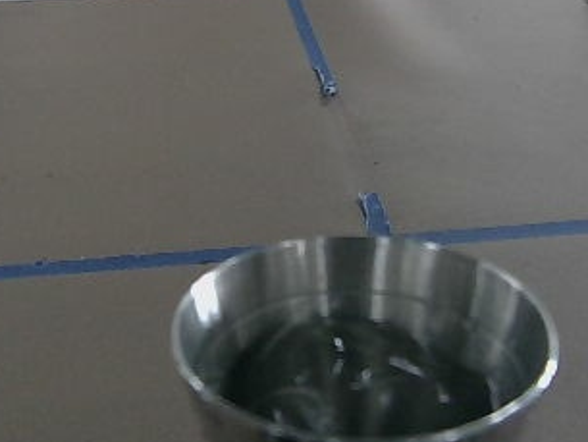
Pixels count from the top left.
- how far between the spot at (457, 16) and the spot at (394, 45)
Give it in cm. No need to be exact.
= 8
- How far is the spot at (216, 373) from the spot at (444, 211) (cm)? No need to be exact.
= 22
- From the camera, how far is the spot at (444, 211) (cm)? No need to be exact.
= 38
